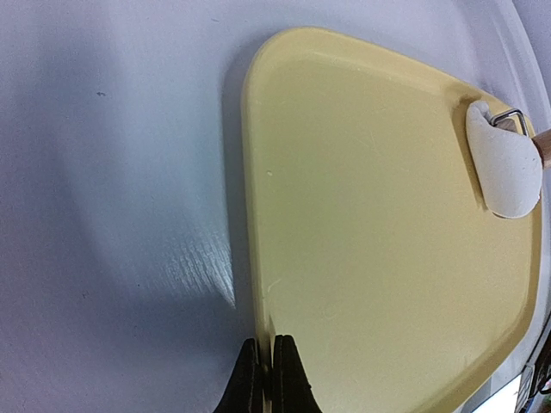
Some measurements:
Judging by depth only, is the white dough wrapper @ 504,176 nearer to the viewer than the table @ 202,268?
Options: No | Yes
No
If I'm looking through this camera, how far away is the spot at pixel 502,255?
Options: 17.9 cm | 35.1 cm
17.9 cm
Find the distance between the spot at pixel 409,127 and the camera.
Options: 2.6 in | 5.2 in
5.2 in
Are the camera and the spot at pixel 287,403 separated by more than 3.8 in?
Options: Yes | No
No
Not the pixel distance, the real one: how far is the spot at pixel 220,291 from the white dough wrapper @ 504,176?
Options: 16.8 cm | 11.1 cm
16.8 cm
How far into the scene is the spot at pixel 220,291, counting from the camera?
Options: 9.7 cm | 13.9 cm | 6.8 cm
9.7 cm
